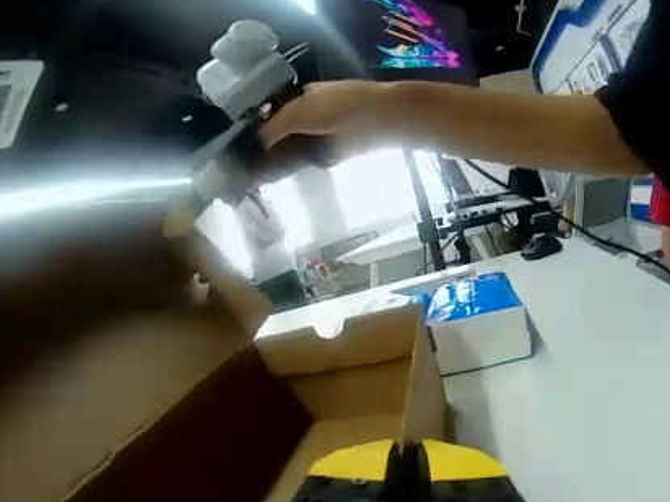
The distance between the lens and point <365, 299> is 78cm.
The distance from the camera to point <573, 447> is 15cm.
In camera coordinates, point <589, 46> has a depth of 222cm.
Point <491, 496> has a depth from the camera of 6cm.
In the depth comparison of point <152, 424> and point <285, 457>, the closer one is point <152, 424>.
